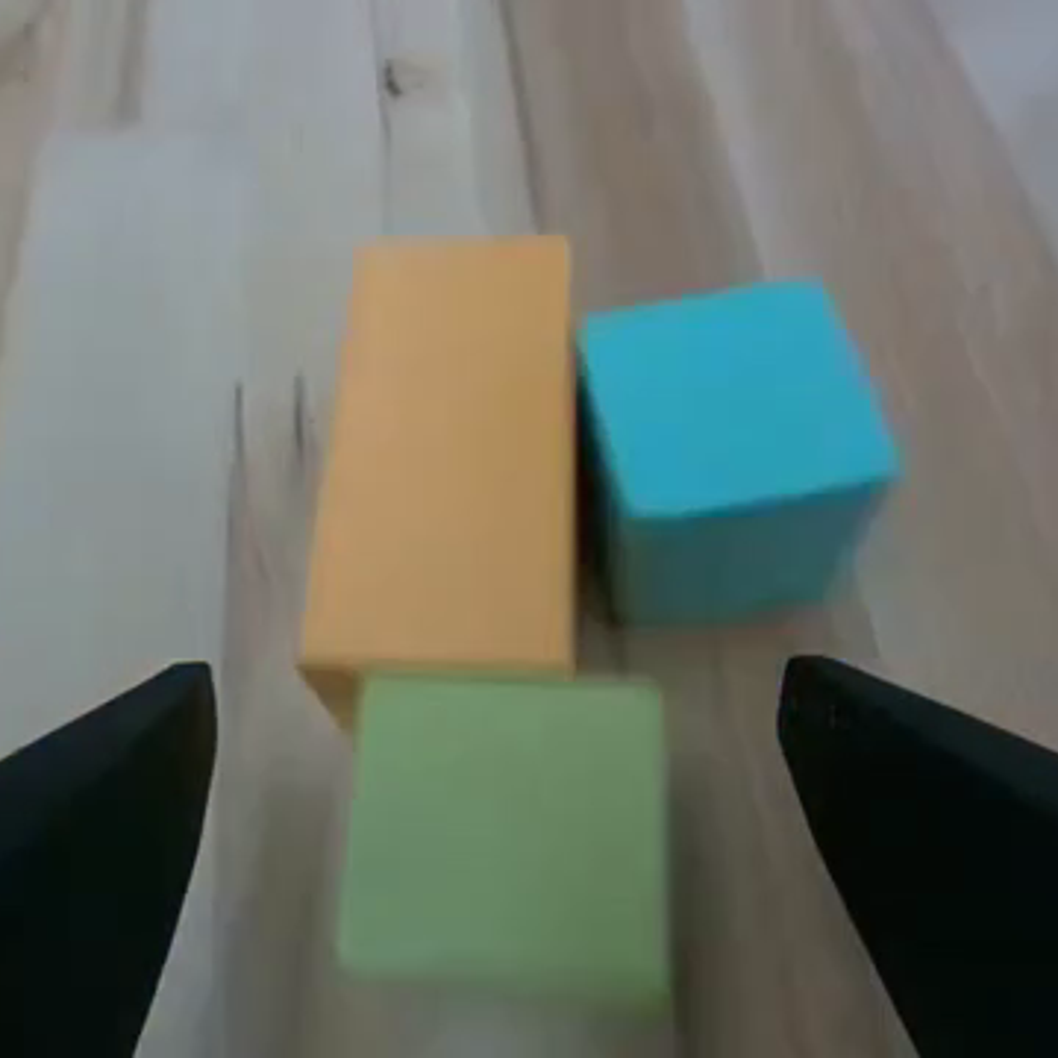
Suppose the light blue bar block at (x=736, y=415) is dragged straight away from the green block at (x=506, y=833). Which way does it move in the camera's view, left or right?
right

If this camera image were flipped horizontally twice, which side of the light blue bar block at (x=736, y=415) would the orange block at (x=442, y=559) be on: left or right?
left

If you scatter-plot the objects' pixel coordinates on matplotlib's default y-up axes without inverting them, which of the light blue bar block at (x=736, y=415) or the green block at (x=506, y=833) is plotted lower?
the light blue bar block

